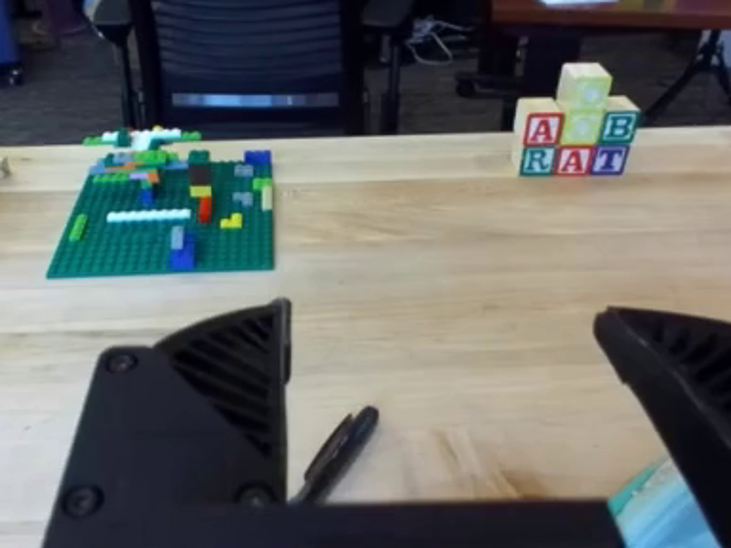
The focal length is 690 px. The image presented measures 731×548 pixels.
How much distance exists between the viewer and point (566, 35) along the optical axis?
1431 millimetres

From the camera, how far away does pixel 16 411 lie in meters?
0.376

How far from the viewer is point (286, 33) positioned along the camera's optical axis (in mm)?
1345

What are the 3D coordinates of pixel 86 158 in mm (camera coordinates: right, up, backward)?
(-257, 106, -615)

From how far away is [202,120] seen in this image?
4.794ft

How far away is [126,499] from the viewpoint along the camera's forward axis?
0.102m

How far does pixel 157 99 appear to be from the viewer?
1.429 metres

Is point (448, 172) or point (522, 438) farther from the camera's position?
point (448, 172)

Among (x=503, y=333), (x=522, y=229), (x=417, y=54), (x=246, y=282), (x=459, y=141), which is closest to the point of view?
(x=503, y=333)

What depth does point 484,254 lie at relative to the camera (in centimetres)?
51.6

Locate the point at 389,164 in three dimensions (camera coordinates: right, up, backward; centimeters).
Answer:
(2.0, 9.7, -62.0)

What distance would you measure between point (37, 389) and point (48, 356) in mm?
27

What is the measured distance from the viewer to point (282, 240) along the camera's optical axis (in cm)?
52.1

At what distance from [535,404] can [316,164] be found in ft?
1.007

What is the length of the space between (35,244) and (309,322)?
0.227 meters

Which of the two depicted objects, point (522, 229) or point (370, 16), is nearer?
point (522, 229)

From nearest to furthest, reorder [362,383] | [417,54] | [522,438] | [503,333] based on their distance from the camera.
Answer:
[522,438] → [362,383] → [503,333] → [417,54]

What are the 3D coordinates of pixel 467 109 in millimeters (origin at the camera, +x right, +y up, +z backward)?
(333, 546, -2330)

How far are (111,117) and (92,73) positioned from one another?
0.450m

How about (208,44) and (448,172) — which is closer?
(448,172)

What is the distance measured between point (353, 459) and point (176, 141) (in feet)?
1.070

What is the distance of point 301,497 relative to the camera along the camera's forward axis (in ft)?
1.102

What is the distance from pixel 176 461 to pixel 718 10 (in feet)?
5.162
